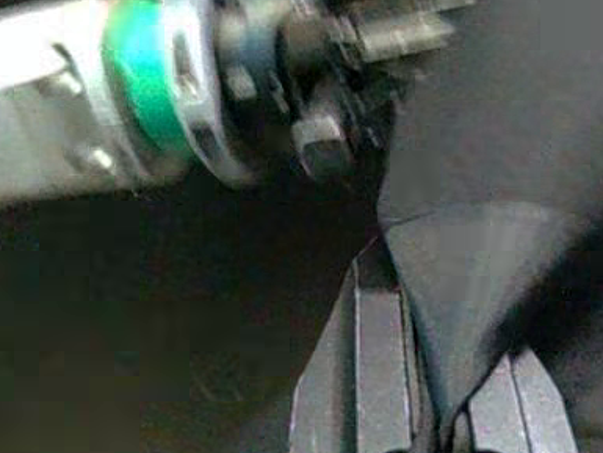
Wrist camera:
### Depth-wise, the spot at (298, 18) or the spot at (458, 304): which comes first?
The spot at (458, 304).

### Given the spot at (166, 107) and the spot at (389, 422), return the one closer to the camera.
The spot at (389, 422).

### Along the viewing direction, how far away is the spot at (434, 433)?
About 2.8 inches.

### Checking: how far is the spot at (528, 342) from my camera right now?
About 3.2 inches.

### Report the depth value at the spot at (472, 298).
About 3.0 inches.

